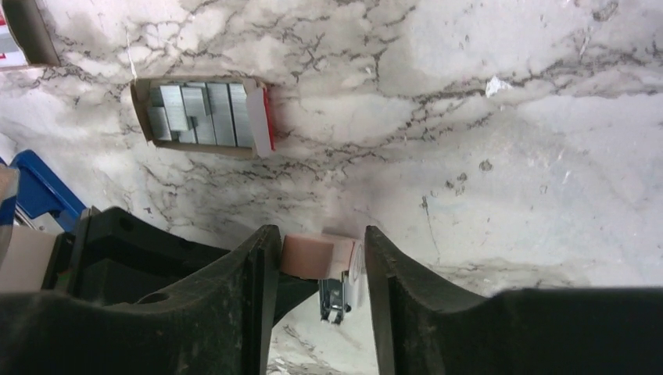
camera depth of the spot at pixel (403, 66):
154 millimeters
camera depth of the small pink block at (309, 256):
152 millimeters
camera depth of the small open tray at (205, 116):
187 millimeters
